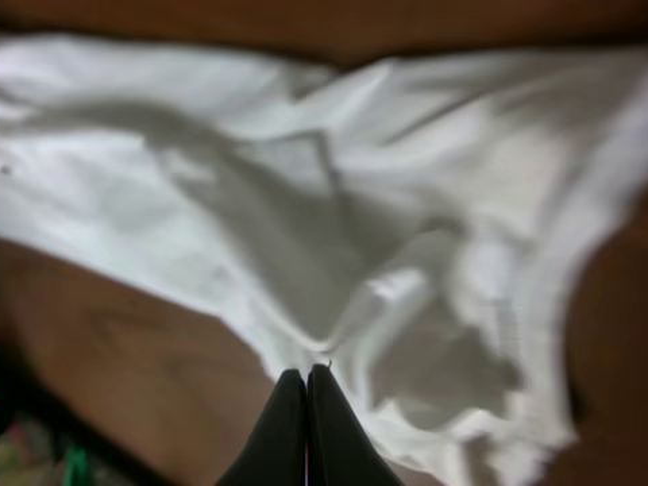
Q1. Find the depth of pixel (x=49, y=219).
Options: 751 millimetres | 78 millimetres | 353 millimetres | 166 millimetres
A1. 353 millimetres

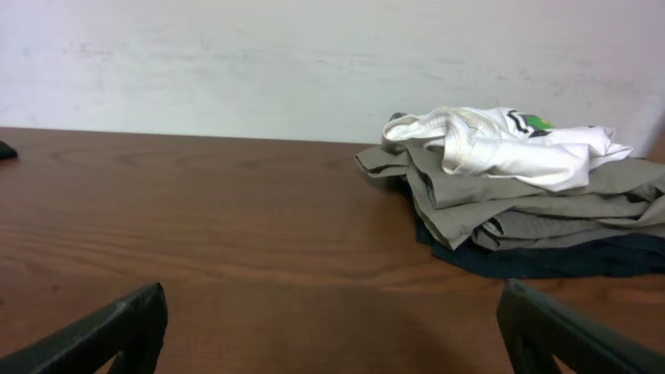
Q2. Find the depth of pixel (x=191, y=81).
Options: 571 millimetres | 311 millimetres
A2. 571 millimetres

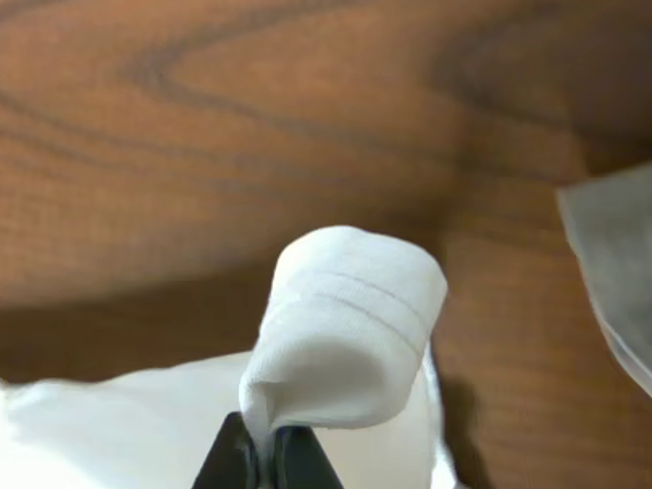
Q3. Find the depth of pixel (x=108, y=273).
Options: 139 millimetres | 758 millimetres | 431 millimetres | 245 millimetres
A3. 245 millimetres

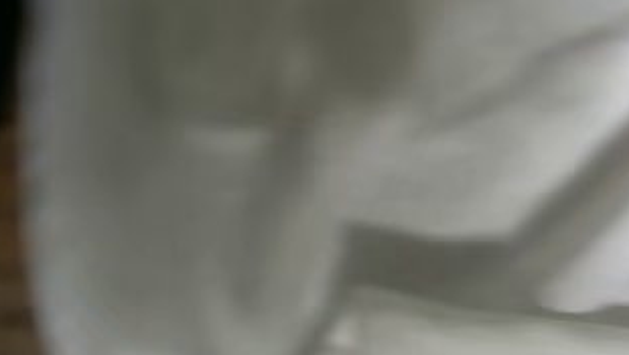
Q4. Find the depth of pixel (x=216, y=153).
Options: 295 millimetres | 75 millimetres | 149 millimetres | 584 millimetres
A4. 149 millimetres

